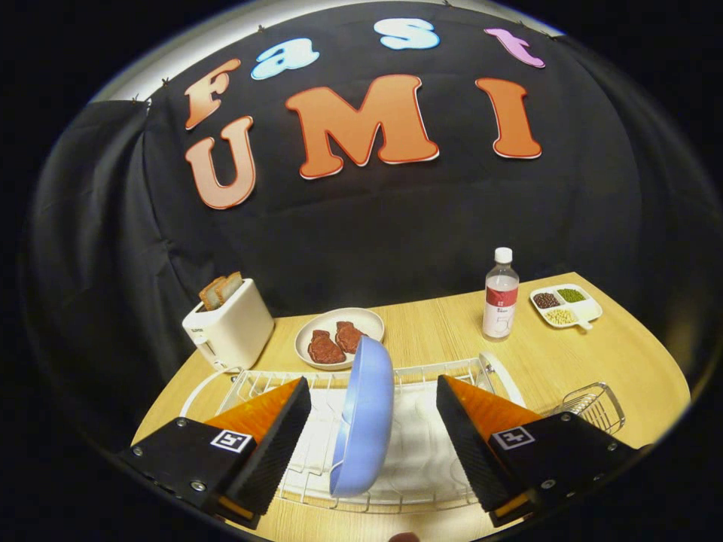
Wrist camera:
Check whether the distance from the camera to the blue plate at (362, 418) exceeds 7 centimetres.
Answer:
Yes.
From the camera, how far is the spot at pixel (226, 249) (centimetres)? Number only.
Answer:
73.6
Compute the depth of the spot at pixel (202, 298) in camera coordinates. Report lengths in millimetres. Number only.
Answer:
450
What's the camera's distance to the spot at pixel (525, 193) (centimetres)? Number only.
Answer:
52.0
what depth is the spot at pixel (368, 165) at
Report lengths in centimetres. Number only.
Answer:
56.3
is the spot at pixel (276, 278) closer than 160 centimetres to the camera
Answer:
Yes.
